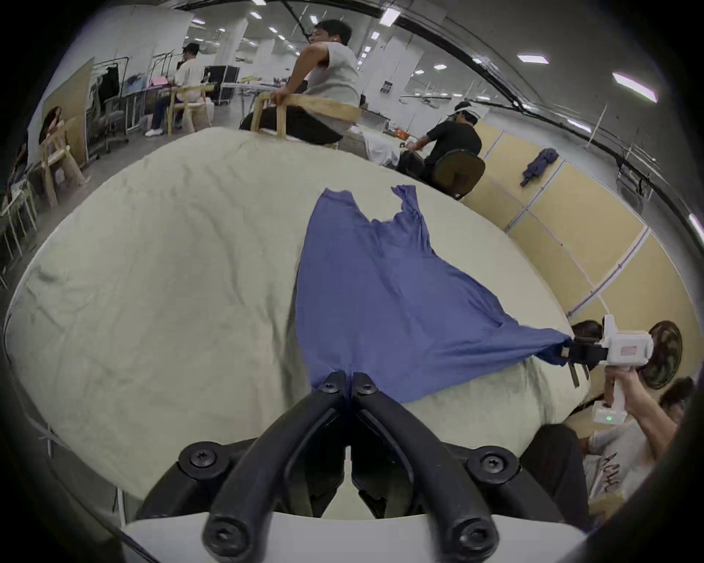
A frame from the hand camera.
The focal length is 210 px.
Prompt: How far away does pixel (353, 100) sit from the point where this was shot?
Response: It's roughly 826mm from the lens.

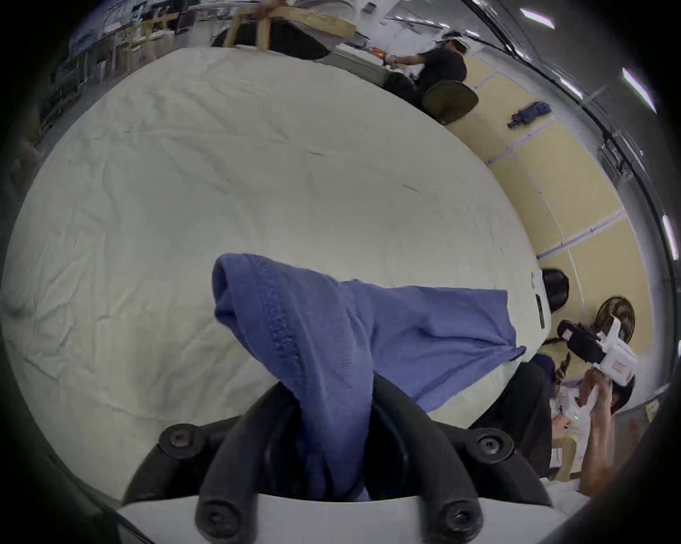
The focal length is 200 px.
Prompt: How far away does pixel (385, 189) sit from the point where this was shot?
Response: It's roughly 317mm from the lens.

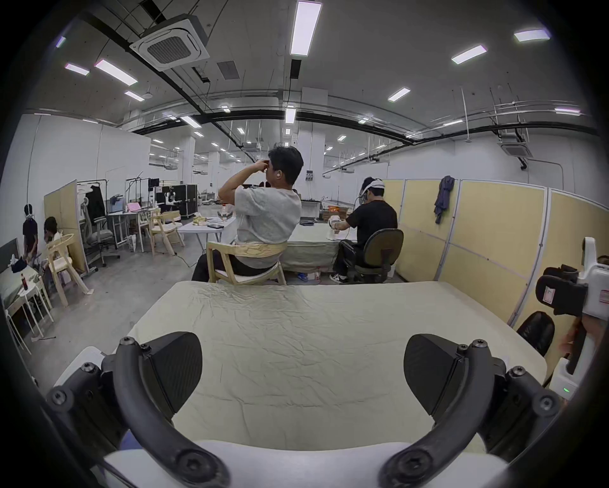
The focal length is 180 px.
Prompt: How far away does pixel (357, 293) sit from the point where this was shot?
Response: It's roughly 1004mm from the lens.

